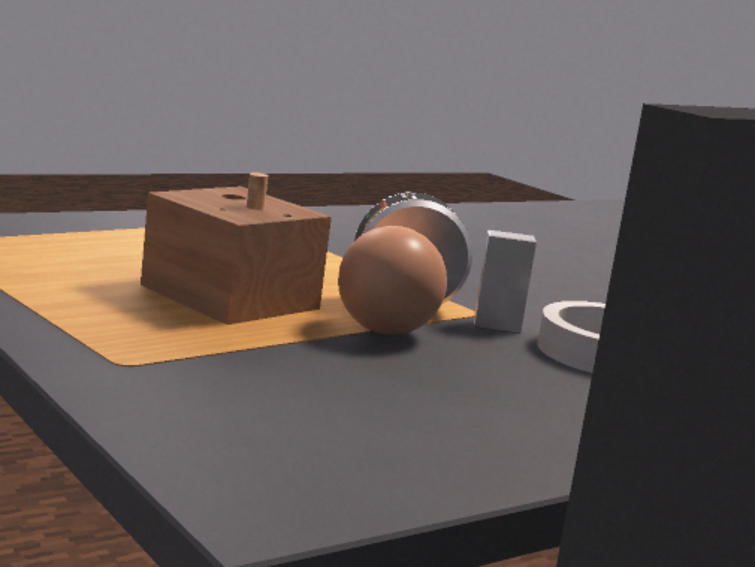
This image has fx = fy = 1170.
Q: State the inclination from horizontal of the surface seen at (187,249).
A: Around 90°.
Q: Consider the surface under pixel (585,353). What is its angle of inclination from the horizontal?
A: Around 90°.
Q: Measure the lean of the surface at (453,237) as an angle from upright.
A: Around 1°.
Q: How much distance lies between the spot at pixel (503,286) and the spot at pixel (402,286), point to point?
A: Around 10.9 cm.
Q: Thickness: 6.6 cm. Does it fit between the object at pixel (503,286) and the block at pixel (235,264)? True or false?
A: True.
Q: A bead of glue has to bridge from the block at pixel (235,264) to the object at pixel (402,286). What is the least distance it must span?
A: Around 2.1 cm.
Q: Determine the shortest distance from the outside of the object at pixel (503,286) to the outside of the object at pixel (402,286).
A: Around 4.1 cm.
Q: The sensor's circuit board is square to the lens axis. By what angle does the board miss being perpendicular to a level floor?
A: Around 15°.
